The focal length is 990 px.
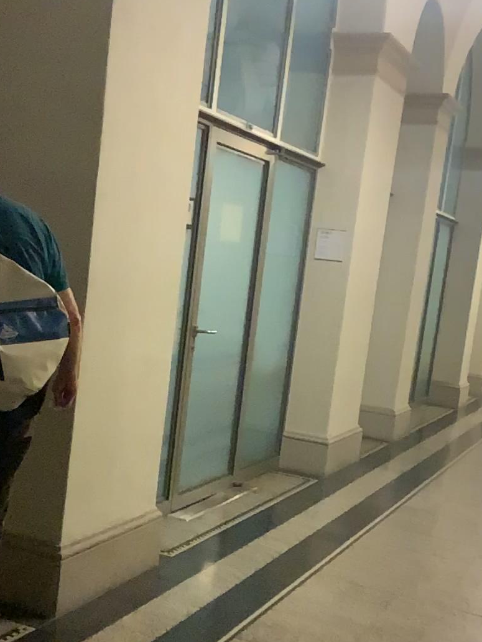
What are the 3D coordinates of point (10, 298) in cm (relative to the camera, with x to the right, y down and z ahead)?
(-68, -7, 293)

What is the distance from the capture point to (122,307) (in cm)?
410

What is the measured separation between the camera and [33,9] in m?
3.81

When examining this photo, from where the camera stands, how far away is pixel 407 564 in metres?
4.93

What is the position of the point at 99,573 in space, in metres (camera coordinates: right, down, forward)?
(-0.63, 1.12, 4.30)

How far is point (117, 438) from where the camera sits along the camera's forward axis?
4.20 meters

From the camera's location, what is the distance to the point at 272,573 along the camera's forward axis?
4597 millimetres

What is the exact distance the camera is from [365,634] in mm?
3964

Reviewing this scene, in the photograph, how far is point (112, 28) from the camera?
3.83 m

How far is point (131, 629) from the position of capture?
3722mm

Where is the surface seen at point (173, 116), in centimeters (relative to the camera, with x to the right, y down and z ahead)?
(-28, -86, 425)

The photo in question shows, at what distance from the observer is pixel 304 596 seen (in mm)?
4329
